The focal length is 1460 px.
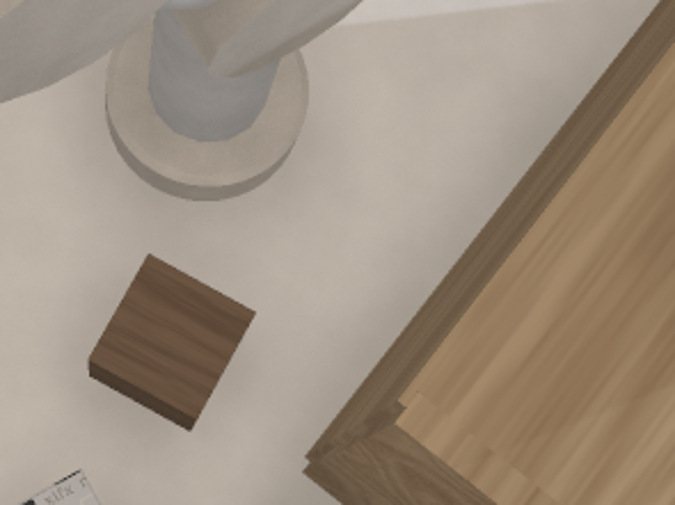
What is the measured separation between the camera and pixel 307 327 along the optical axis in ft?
2.248

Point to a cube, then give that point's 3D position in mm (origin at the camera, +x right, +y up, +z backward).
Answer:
[170,341], at (-71, -38, -620)

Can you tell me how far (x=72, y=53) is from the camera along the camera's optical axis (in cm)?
40.6

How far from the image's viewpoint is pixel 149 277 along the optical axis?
0.625m

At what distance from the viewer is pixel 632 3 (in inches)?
29.38

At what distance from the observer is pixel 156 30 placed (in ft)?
1.911

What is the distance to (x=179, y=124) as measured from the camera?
25.44 inches

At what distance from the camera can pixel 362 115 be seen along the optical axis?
712mm
